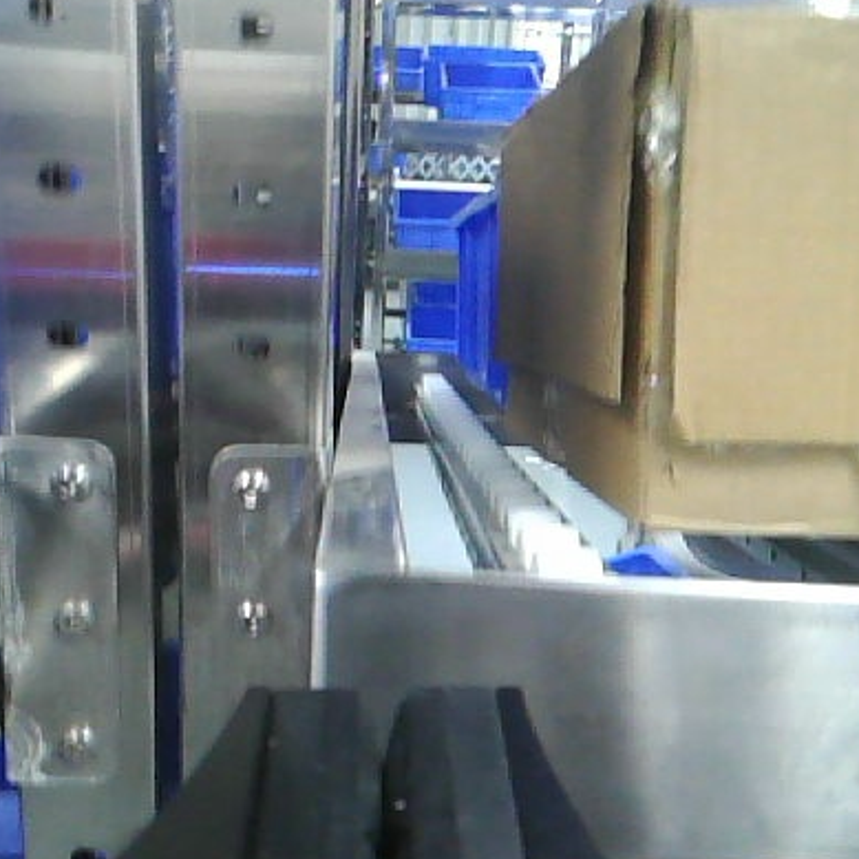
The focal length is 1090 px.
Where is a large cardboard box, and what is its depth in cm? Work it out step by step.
Location: (798, 241)
Opposite edges: (794, 532), (805, 19)
Apparent size = sqrt((805 - 794)^2 + (532 - 19)^2) = 513 px
Real size ≈ 17.4 cm
Distance from the camera = focal length * real size / apparent size = 1090 * 17.4 / 513 = 37.0 cm
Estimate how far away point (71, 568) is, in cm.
37.1
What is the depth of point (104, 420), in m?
0.36
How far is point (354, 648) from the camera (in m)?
0.25
